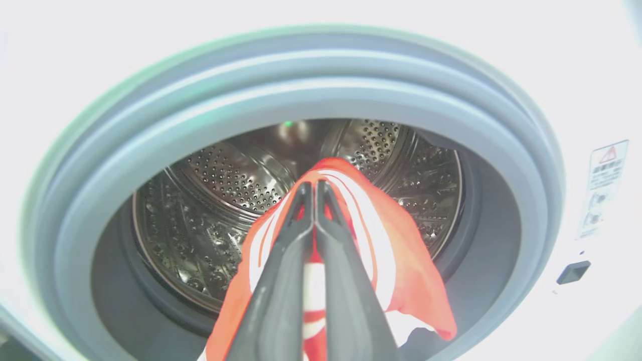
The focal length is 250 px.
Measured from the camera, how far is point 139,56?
0.092m

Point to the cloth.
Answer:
(401, 251)

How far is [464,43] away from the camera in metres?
0.101

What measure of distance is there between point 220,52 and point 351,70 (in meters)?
0.052

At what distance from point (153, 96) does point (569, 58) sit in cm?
18.2

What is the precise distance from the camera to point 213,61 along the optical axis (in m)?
0.095

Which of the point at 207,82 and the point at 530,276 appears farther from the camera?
the point at 530,276

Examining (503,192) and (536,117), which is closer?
(536,117)

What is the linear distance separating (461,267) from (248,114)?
0.247 meters

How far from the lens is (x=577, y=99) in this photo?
11.7cm

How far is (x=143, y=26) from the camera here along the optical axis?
8.7cm

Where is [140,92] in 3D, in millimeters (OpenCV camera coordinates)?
(-71, -33, 97)

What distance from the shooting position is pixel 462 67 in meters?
0.107

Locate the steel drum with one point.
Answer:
(225, 180)

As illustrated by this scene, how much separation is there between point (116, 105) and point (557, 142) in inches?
8.54

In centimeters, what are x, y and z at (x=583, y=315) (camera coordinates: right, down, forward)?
(24.4, 13.0, 21.1)

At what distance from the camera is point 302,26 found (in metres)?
0.093

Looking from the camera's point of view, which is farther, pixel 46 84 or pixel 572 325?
pixel 572 325

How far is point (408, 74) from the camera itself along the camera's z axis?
0.104m
